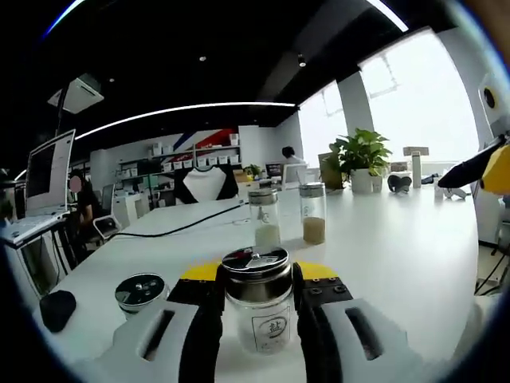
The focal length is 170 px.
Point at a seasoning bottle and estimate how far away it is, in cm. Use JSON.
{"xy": [312, 191], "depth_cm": 30.6}
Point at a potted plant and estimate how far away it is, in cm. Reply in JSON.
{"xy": [362, 153], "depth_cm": 74.1}
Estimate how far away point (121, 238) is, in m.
0.388
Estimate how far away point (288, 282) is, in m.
0.089
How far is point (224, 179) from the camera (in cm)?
121.0
